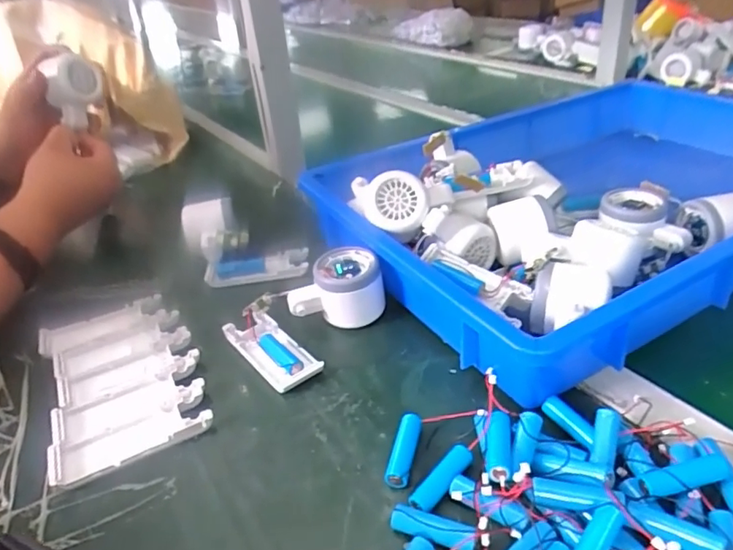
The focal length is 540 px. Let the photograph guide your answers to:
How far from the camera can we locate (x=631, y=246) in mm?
428

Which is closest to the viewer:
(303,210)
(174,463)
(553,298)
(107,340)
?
(174,463)

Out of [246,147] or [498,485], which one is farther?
[246,147]

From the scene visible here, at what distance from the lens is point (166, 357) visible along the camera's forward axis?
463mm

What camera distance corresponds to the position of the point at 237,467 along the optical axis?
366mm

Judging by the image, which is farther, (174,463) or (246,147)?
(246,147)

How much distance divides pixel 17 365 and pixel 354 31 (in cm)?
163.6

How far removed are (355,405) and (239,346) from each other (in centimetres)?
12.2

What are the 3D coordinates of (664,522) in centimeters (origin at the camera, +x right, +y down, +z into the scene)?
(15.7, 13.1, 27.9)

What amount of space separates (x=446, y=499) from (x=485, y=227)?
0.248 meters

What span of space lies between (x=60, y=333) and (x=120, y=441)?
0.161 m

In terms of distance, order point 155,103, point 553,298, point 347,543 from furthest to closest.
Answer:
1. point 155,103
2. point 553,298
3. point 347,543

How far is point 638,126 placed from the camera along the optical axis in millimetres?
744

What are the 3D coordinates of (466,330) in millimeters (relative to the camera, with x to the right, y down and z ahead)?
(71, 39, 380)

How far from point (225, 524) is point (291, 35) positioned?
6.077ft

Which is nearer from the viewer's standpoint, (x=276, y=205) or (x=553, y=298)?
(x=553, y=298)

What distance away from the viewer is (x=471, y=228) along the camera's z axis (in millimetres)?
479

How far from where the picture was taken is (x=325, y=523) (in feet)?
1.085

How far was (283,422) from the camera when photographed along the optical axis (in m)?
0.399

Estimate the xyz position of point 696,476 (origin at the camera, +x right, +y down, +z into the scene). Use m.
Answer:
(0.186, 0.113, 0.297)

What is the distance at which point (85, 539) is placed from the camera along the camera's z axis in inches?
13.22

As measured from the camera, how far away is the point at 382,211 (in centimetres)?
46.8

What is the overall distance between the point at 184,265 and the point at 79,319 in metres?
0.399
